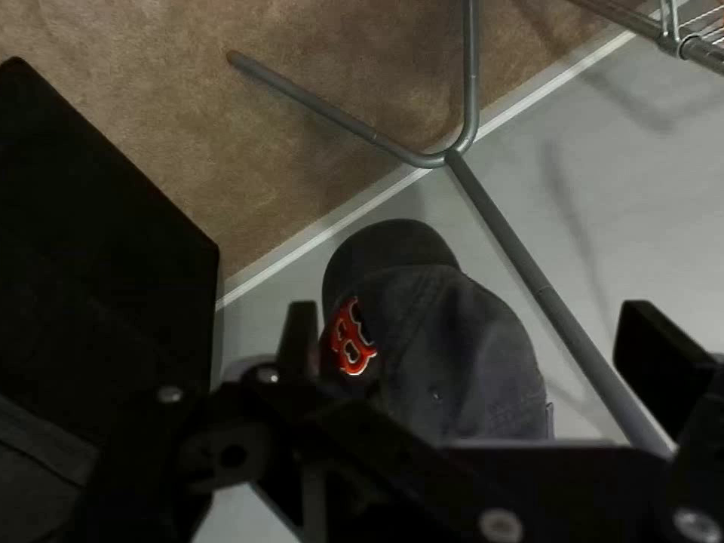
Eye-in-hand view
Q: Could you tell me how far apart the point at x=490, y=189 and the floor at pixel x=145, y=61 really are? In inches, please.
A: Straight line: 30.0 inches.
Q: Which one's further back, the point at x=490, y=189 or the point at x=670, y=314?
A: The point at x=490, y=189 is the farther one.
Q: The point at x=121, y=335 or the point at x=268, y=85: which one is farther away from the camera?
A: It's the point at x=268, y=85.
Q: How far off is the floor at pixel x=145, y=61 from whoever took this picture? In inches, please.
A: It's roughly 45.4 inches from the lens.
